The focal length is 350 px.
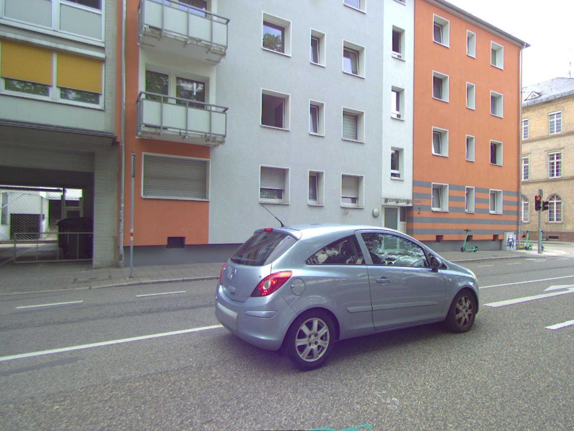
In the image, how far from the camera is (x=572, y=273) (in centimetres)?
1030

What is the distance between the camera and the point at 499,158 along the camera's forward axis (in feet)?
68.2

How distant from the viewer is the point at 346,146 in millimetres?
15103

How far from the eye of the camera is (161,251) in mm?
11516

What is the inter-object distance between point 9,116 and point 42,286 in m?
4.74

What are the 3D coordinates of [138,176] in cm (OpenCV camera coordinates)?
(-458, -114, 1103)

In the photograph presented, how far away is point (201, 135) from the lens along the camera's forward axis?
433 inches

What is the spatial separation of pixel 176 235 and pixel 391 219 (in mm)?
10267

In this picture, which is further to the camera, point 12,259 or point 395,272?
point 12,259

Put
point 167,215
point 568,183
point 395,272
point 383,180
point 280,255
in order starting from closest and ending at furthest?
point 280,255, point 395,272, point 167,215, point 383,180, point 568,183

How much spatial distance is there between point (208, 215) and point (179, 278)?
316 centimetres

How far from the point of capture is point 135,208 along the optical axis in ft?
36.1

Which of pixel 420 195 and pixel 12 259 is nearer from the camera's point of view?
pixel 12 259

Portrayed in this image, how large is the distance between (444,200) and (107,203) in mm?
15671

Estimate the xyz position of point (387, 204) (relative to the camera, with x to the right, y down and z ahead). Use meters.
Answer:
(4.84, -0.50, 16.89)

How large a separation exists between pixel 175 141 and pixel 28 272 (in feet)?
17.6

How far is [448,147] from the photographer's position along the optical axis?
726 inches

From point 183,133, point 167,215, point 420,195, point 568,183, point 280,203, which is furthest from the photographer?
point 568,183

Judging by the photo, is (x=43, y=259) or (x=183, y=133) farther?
(x=43, y=259)

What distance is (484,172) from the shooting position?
2006 cm

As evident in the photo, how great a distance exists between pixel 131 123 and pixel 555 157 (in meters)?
39.4

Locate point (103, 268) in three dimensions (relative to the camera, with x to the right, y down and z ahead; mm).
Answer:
(-5291, 1467, 10306)

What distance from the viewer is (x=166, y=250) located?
1159 cm
